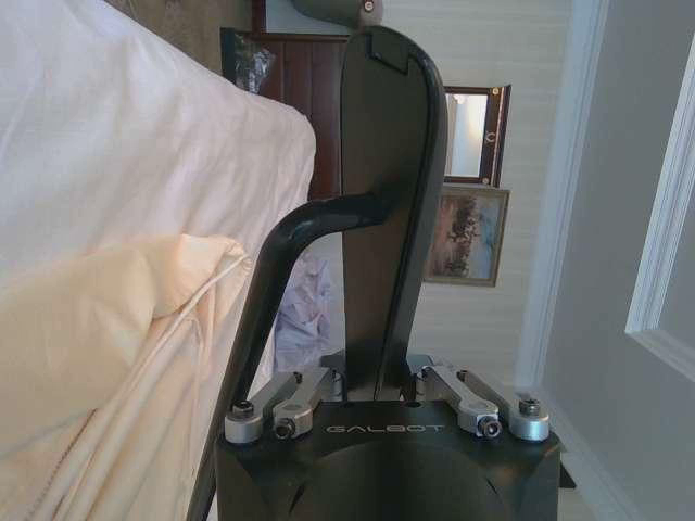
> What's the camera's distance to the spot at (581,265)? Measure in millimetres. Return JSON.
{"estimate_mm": 3215}
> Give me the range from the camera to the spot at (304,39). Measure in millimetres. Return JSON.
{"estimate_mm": 2666}
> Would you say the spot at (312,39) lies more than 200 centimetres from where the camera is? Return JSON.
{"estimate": true}
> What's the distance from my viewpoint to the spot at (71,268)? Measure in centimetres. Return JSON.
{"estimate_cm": 24.7}
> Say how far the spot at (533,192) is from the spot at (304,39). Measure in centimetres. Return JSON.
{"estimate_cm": 206.8}
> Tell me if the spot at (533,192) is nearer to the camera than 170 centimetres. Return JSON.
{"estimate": false}
